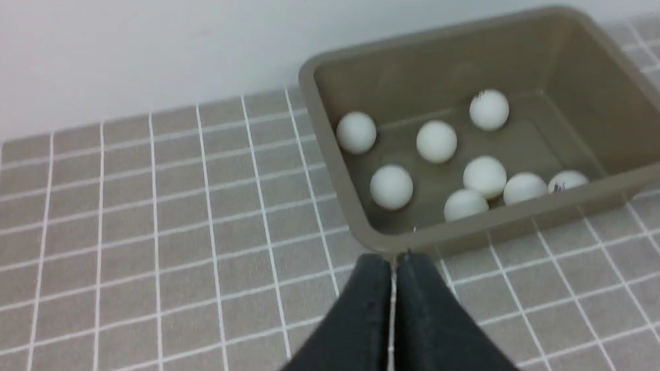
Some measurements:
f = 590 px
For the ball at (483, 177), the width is 4 centimetres.
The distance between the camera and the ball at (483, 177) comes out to 53 centimetres.
